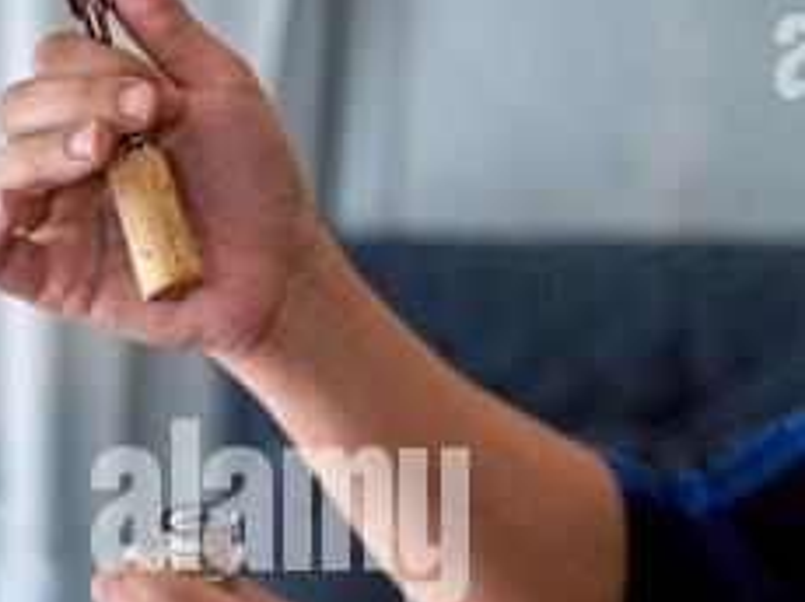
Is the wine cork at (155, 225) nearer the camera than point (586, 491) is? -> yes
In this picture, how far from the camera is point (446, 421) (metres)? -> 1.24
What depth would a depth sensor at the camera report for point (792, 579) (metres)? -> 1.27
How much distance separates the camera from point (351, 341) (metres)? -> 1.21
